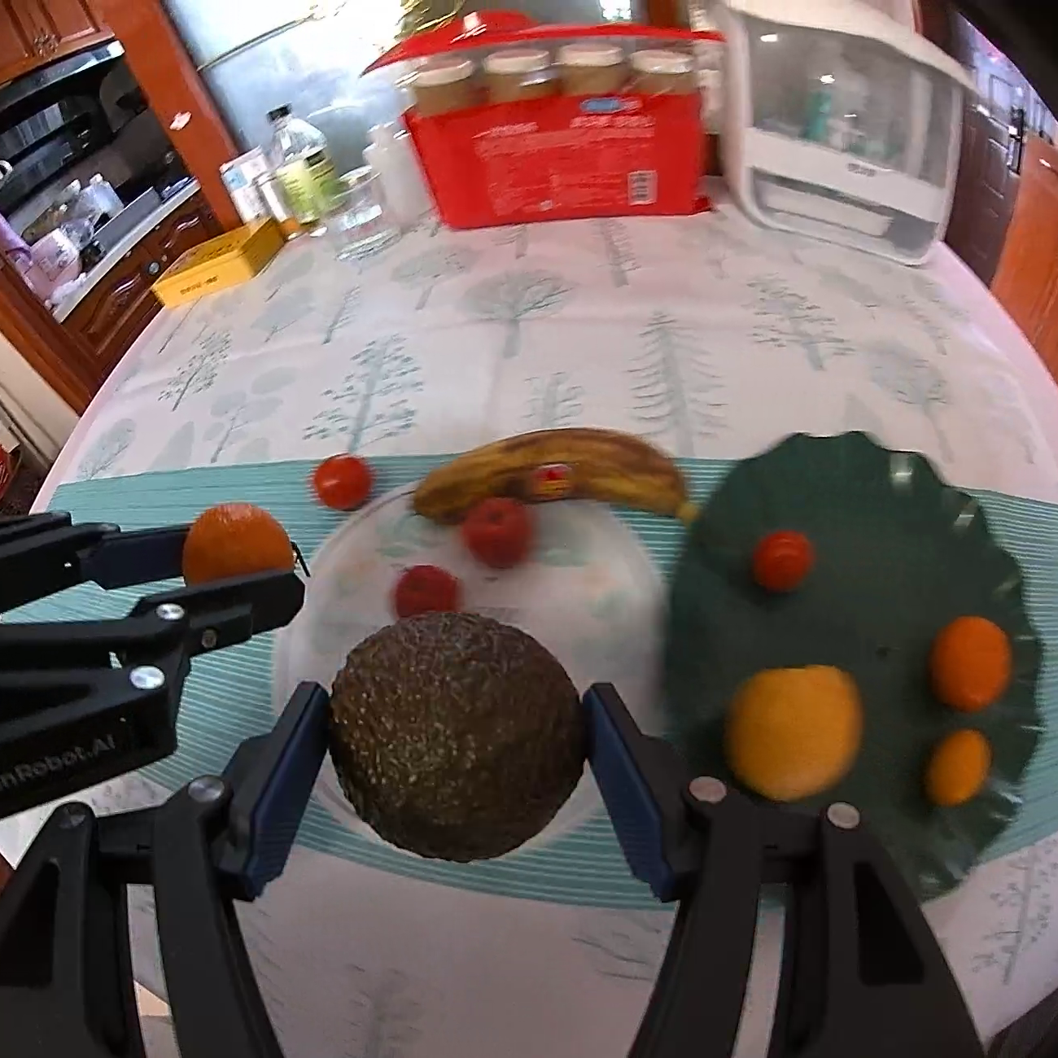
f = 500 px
Measured from the camera, the dark green leaf plate at (861,522) is 19.8 centimetres away.
Ranking the red box at (560,172) and the yellow box at (218,265) by depth, the farther comes out as the yellow box.
The estimated width of the red tomato is 3.7 centimetres.
The camera is separated from the red fruit by 18.7 centimetres.
Of the red tomato and the mandarin, the lower depth value goes to the mandarin.
